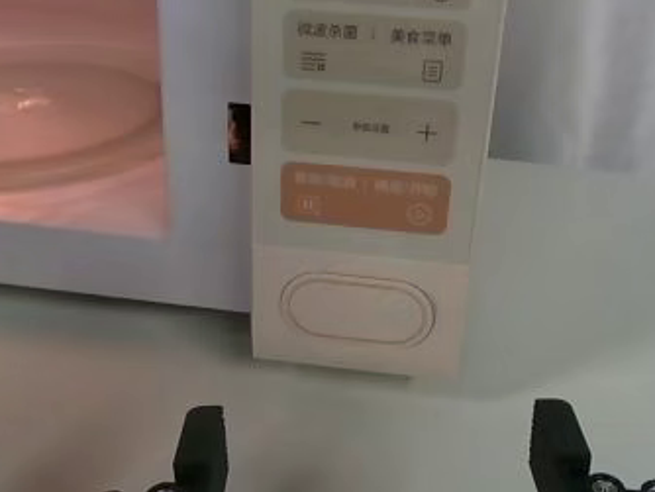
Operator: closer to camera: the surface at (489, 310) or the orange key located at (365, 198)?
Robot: I'd say the orange key located at (365, 198).
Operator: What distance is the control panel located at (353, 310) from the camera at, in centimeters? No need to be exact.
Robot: Close to 29 cm.
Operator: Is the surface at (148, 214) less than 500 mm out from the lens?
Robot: Yes.
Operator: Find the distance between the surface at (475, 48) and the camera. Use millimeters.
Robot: It's about 239 mm away.
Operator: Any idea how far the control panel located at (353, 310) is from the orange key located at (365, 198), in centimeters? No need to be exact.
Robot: It's about 5 cm.
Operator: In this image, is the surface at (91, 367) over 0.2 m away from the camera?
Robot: Yes.
